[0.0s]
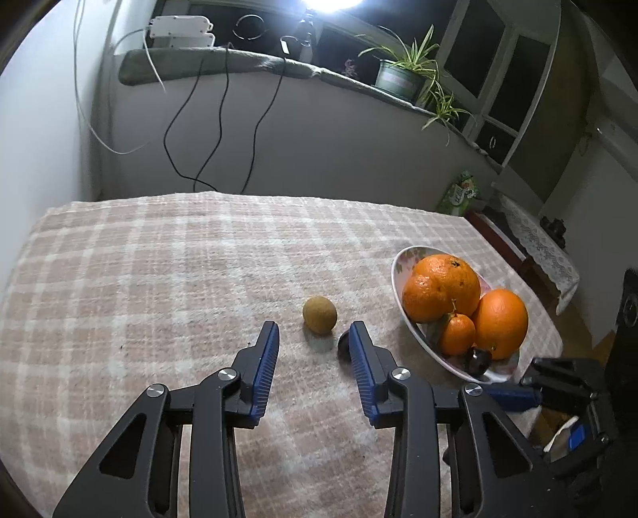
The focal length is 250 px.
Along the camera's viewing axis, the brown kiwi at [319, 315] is 6.9 inches out.
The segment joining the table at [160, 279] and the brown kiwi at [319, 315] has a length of 5.2 inches.
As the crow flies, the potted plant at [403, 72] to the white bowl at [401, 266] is 25.9 inches.
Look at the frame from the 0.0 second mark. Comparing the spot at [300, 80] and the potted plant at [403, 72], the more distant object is the potted plant at [403, 72].
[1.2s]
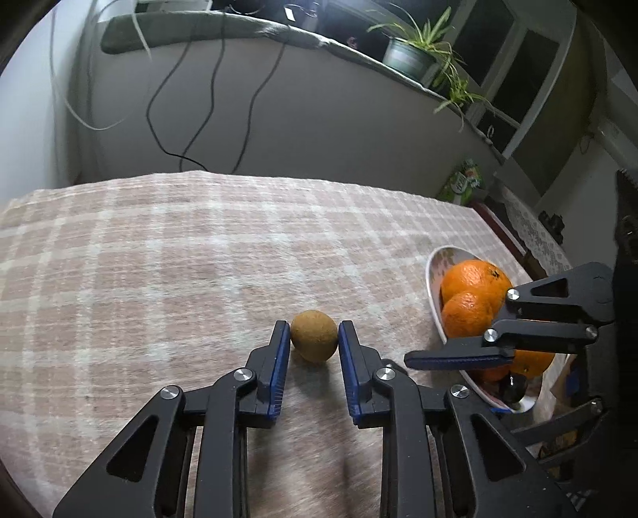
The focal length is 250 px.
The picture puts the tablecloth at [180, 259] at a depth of 5.7 inches.
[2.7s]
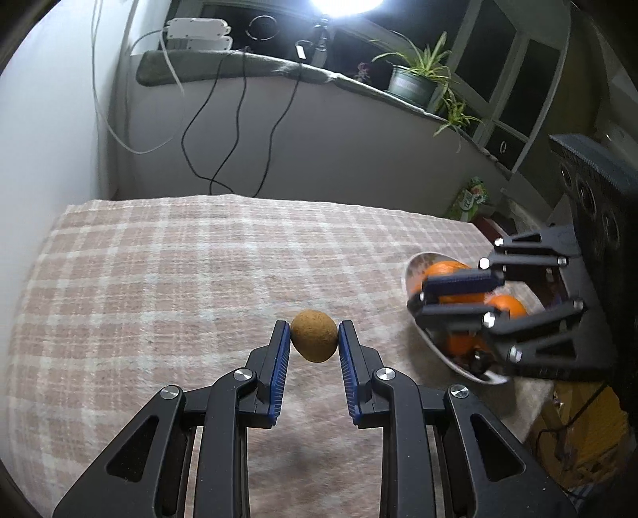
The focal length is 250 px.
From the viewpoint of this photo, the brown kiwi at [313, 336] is 4.6 inches away.
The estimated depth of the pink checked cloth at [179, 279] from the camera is 7.4 inches.
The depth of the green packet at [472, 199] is 33.0 inches.
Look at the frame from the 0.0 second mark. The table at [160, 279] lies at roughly 6.7 inches from the camera.
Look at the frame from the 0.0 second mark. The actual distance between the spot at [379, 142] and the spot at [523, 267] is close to 28.9 inches.
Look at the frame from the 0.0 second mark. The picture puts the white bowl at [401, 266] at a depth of 9.2 inches.
